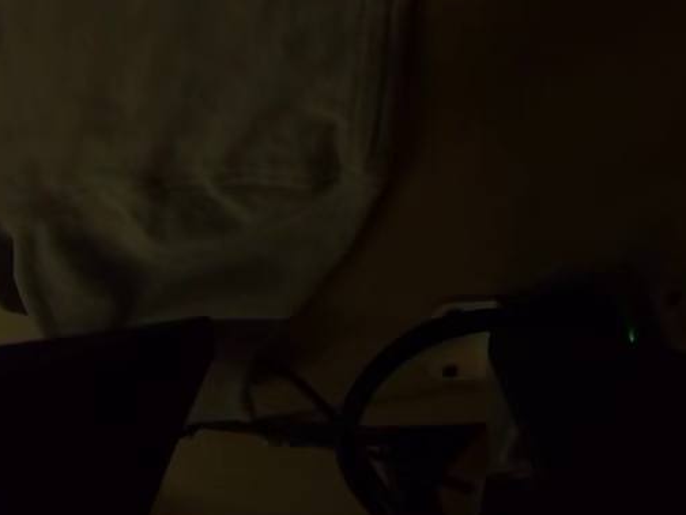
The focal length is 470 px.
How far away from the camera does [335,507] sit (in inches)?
15.36

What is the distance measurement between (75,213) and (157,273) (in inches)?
1.67

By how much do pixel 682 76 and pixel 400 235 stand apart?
108mm

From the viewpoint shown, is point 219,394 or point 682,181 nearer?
point 682,181

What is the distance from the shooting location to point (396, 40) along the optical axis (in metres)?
0.112

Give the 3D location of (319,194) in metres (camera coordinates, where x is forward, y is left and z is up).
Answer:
(0.148, 0.008, 0.020)

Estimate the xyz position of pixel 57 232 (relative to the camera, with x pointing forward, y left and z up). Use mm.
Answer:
(171, 120, 8)

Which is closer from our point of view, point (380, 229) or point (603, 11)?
point (603, 11)

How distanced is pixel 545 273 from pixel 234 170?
118mm

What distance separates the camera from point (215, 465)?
1.138ft

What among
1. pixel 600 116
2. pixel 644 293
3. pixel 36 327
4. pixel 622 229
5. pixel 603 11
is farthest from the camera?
pixel 36 327

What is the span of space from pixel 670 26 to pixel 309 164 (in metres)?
0.118

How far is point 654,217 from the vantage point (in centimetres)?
14.2

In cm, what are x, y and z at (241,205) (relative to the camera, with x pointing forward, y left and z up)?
(15.4, 3.4, 1.7)

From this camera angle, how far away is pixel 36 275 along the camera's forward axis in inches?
7.02

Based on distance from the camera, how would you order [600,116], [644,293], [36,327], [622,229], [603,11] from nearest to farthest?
[603,11]
[600,116]
[622,229]
[644,293]
[36,327]

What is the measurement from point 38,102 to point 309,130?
0.102 meters

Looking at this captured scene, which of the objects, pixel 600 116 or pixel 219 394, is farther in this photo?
pixel 219 394

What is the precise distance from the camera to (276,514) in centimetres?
43.2

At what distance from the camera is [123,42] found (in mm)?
120

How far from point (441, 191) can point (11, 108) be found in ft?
0.530

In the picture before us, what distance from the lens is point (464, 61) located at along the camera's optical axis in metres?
0.116

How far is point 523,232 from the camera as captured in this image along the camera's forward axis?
0.504 feet
